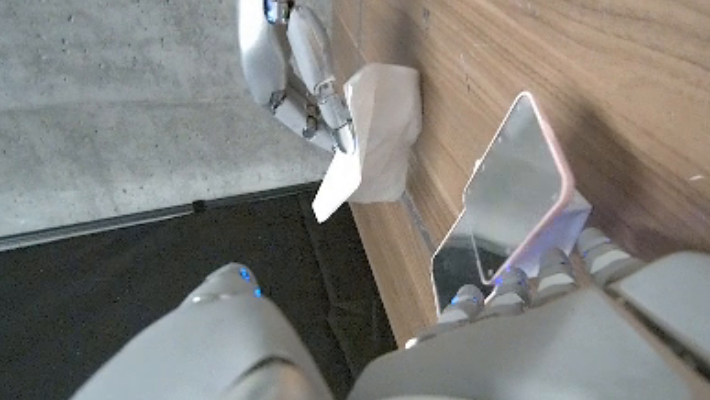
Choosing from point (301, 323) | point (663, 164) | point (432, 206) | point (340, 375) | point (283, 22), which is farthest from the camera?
point (301, 323)

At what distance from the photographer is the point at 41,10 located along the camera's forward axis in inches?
30.79

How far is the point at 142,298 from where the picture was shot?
78.0cm

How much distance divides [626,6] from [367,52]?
49.5 cm

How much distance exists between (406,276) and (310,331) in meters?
0.223

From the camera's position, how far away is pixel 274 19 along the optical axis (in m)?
0.364

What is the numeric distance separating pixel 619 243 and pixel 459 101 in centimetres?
20.4

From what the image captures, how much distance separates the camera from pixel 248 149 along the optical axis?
3.304 feet

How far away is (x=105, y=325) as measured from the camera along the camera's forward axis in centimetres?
73.3

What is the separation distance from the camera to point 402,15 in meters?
0.496

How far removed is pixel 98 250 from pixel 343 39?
0.614 meters

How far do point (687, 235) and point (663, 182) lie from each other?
0.026 m

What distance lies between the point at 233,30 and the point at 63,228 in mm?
520

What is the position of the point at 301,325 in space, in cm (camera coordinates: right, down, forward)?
(-8.7, 20.1, 71.9)

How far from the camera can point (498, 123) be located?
12.44 inches

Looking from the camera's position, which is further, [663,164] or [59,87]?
[59,87]

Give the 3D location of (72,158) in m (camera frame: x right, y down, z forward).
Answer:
(-0.566, -0.074, 0.935)

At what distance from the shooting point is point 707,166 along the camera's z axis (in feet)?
0.519

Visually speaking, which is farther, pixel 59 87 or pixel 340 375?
pixel 59 87

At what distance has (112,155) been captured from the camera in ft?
3.114

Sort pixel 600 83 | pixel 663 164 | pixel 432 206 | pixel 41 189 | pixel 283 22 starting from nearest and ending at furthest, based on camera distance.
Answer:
pixel 663 164 → pixel 600 83 → pixel 283 22 → pixel 432 206 → pixel 41 189

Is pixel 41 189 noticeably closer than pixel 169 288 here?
No

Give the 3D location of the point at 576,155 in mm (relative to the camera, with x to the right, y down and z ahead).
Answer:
(136, -25, 234)
